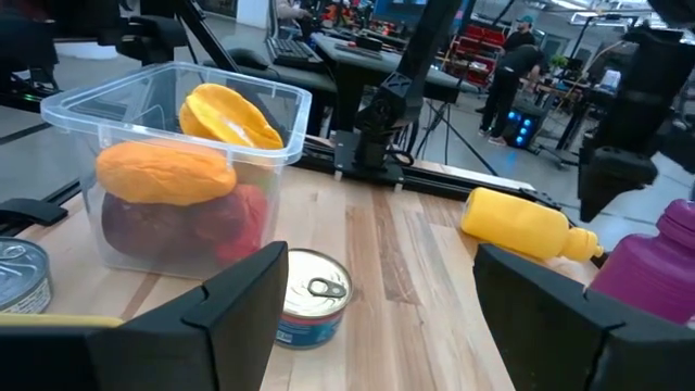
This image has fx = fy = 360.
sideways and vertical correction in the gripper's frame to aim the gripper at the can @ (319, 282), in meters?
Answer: 0.036 m left, then 0.126 m down.
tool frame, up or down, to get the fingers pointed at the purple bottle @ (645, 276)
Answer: Down.
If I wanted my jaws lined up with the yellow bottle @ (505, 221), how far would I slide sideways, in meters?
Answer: 0.214 m right.
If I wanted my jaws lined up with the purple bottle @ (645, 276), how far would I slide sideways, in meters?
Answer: 0.244 m right.
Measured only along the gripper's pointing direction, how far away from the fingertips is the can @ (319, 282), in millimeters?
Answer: Approx. 172 mm.
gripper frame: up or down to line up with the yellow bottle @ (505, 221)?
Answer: Down.
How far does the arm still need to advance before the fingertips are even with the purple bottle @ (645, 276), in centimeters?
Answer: Approx. 16.2 cm.
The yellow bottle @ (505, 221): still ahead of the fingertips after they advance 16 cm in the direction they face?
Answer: Yes.
